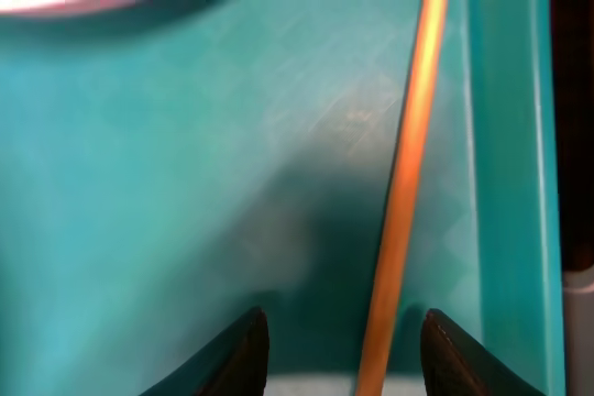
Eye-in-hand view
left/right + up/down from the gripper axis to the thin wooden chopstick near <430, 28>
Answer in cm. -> 2.5 centimetres to the right and 7.3 centimetres up.
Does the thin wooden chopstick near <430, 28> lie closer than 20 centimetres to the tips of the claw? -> Yes.
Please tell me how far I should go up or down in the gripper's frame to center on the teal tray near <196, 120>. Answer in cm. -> 4.8 centimetres up.
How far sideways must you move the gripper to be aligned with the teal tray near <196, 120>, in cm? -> 4.3 centimetres to the left.
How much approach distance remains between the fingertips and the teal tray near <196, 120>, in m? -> 0.032 metres.
